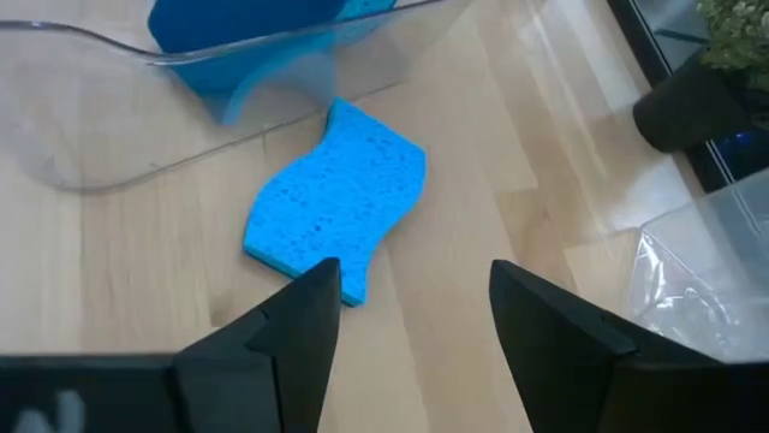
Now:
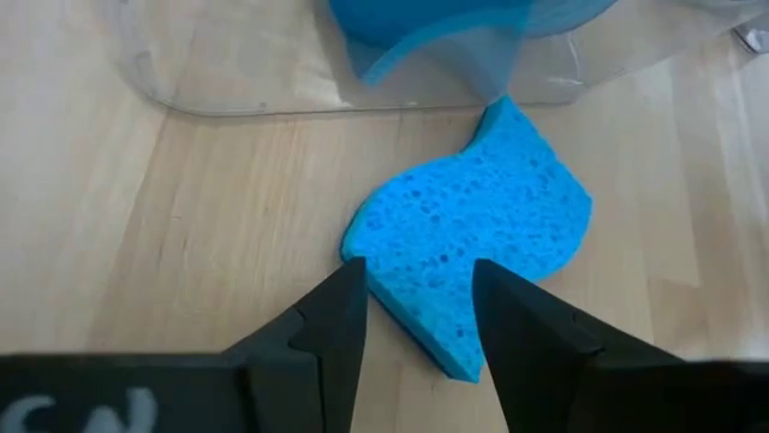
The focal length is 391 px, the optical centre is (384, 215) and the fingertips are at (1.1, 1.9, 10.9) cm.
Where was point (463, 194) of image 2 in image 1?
[321, 180]
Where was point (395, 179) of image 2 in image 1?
[267, 186]
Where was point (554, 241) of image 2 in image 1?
[401, 190]
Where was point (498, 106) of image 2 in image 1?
[334, 106]
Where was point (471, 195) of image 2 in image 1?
[327, 178]
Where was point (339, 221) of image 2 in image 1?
[237, 229]
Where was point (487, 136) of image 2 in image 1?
[329, 132]
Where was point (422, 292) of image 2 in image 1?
[308, 255]
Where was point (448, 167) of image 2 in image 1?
[304, 164]
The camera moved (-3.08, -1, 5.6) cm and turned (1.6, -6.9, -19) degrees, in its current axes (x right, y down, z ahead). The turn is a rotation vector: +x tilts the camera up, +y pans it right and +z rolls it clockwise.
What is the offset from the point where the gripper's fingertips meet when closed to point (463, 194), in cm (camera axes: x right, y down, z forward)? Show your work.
Same point in image 1: (321, 180)
Lens distortion: small
Corrected for the turn = (321, 180) rotated by (-1.6, 6.9, 19) degrees = (381, 180)
Disparity in x = 381 - 463 = -82 px
Pixels from centre = 381 - 384 = -3 px
Depth = (focal length * move right - pixels from centre * move ahead) / disparity = (391 * (-3.08) - (-3) * 5.6) / (-82) = (-1204.28 - (-16.8)) / (-82) = -1187.48 / (-82) = 14.5 cm
Right of the camera = (x - centre x) * depth / focal length = (463 - 384) * 14.5 / 391 = 2.9 cm
Down from the camera = (y - centre y) * depth / focal length = (194 - 215) * 14.5 / 391 = -0.8 cm
From the fingertips = (right, down, depth) - fingertips = (2.9, -0.8, 14.5) - (1.1, 1.9, 10.9) = (1.8, -2.7, 3.6) cm
Between the fingers? no
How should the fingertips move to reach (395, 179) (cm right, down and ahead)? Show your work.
Same point in image 1: (267, 186)
Lens distortion: small
Corrected for the turn = (267, 186) rotated by (-1.6, 6.9, 19) degrees = (330, 170)
Disparity in x = 330 - 395 = -65 px
Pixels from centre = 330 - 384 = -54 px
Depth = (focal length * move right - pixels from centre * move ahead) / disparity = (391 * (-3.08) - (-54) * 5.6) / (-65) = (-1204.28 - (-302.4)) / (-65) = -901.88 / (-65) = 13.9 cm
Right of the camera = (x - centre x) * depth / focal length = (395 - 384) * 13.9 / 391 = 0.4 cm
Down from the camera = (y - centre y) * depth / focal length = (179 - 215) * 13.9 / 391 = -1.3 cm
From the fingertips = (right, down, depth) - fingertips = (0.4, -1.3, 13.9) - (1.1, 1.9, 10.9) = (-0.7, -3.2, 3.0) cm
Between the fingers? no
